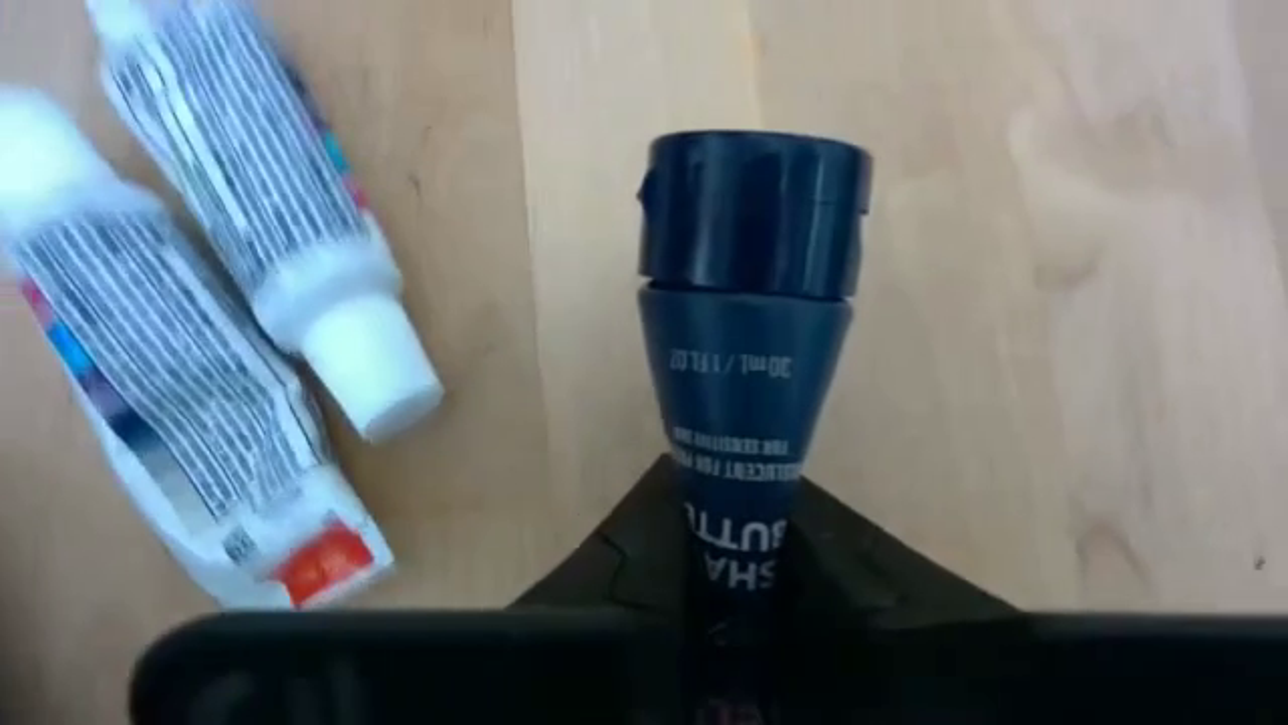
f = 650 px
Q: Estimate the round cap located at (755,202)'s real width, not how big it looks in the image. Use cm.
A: 1.7 cm
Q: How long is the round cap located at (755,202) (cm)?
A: 2.5 cm
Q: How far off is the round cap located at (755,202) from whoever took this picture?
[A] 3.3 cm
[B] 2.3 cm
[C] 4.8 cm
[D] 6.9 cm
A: D
